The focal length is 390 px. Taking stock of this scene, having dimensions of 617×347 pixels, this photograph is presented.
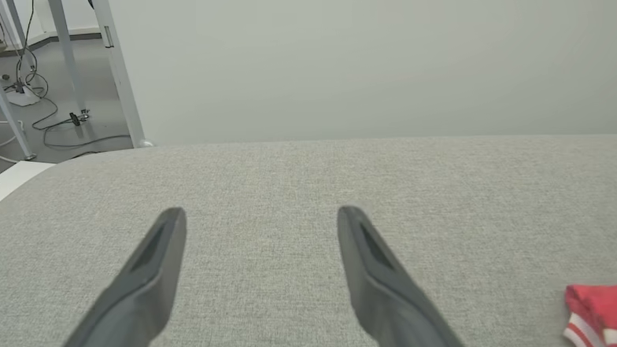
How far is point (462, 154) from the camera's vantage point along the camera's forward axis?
39.8 centimetres

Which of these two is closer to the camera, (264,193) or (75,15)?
(264,193)

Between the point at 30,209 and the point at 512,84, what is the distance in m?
0.676

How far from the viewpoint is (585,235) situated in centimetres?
28.8

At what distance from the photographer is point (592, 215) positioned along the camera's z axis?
0.306 metres

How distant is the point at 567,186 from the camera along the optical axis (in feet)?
1.126

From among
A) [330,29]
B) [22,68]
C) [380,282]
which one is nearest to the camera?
[380,282]

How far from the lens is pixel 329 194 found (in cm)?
33.5

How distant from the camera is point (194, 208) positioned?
0.323 m

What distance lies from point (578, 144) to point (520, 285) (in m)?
0.245

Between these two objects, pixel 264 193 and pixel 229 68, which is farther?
pixel 229 68

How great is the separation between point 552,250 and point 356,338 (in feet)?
0.496

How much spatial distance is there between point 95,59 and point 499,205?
2.574 meters

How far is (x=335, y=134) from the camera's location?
700 millimetres

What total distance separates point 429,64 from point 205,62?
1.162ft

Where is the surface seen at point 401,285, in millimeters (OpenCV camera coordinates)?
(19, 23, 81)

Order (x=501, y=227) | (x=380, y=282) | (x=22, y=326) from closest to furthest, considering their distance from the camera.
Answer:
(x=380, y=282) < (x=22, y=326) < (x=501, y=227)

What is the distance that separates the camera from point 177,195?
340 mm

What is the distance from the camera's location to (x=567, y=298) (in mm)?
240

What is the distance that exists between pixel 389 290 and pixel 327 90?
59.9 cm

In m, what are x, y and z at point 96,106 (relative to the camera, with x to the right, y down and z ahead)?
(-0.951, -0.308, 1.622)

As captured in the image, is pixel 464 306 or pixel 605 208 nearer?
pixel 464 306

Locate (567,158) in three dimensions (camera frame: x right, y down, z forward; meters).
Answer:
(0.237, -0.013, 0.391)
